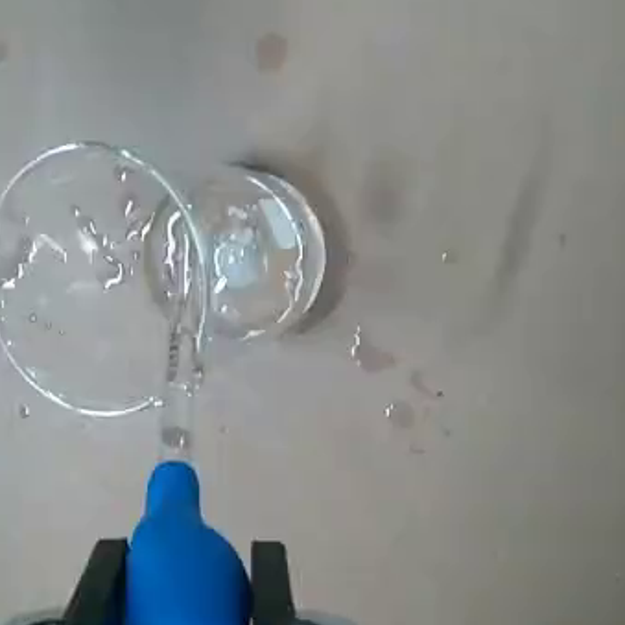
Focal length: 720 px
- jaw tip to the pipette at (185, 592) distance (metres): 0.023
